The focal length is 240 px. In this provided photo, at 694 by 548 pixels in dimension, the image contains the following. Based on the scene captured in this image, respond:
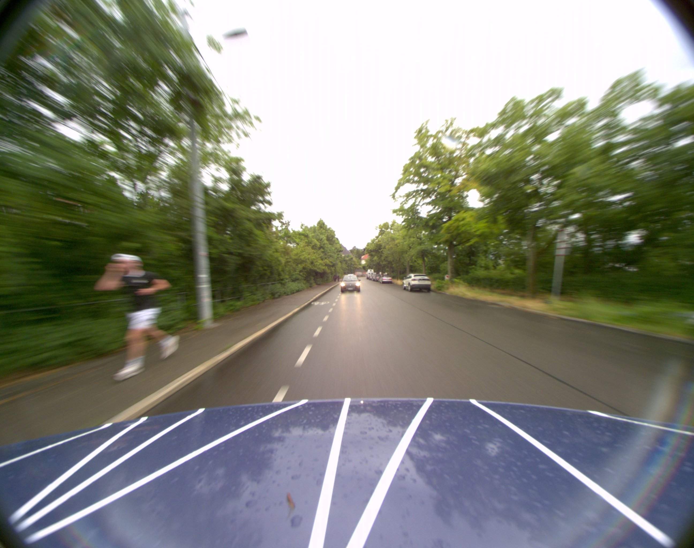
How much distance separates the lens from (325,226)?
47.4 meters

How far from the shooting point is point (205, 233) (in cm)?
769

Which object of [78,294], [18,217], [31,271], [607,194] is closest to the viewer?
[18,217]

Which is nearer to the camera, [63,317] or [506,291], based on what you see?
[63,317]

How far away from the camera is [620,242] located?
10108mm

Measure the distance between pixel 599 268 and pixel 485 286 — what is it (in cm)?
750

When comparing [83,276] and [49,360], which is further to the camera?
[83,276]

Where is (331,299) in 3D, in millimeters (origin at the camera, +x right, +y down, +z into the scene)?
(-1133, 1507, 15922)

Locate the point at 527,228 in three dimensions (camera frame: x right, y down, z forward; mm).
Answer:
(8258, -2238, 11252)

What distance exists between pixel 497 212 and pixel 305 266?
51.9 feet

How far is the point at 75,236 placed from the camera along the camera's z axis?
447 cm

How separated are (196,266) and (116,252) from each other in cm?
336

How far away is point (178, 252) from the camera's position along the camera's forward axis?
7.77 meters

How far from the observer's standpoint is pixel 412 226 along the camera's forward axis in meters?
20.0

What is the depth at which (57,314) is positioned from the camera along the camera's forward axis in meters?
4.28

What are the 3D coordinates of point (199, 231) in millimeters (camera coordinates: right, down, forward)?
(-4427, -1360, 7251)

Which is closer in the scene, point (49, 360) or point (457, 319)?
point (49, 360)

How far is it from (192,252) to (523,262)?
1876cm

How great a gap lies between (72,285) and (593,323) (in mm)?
12530

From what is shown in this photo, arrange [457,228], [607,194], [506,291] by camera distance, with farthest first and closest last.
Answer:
[506,291], [457,228], [607,194]

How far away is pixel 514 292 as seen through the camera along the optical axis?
16.9 meters

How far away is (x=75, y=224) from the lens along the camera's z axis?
13.4ft

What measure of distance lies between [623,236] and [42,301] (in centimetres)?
1781
